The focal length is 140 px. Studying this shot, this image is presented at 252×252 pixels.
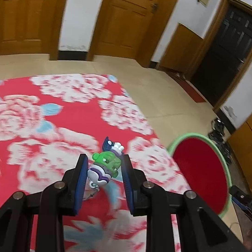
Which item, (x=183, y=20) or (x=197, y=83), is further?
(x=197, y=83)

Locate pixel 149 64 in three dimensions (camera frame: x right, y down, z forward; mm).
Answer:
(389, -949, 2036)

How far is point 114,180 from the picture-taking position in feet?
0.600

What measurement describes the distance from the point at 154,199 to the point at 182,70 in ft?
9.025

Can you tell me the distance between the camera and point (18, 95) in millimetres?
212

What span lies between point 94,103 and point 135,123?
0.091 metres

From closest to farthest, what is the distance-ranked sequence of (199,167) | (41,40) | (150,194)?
(150,194)
(199,167)
(41,40)

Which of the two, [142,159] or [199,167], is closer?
[142,159]

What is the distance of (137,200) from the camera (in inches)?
2.85

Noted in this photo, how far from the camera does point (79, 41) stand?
4.319ft

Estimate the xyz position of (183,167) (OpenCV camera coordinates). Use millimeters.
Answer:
(203, 145, 455)

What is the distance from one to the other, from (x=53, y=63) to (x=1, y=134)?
1.454m

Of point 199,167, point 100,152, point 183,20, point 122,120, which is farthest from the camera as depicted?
point 183,20

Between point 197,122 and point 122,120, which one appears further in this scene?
point 197,122

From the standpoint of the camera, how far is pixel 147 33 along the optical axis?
1770mm

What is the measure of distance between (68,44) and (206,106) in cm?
217.1

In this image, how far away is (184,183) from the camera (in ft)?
0.727

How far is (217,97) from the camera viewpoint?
6.795ft

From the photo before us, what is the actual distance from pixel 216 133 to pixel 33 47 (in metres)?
2.428

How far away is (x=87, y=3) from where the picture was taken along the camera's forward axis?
98.9cm

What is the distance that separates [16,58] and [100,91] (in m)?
1.606

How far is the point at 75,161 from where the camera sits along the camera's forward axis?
0.594 feet

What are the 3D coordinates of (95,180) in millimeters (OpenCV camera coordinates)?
(-23, 45, 107)
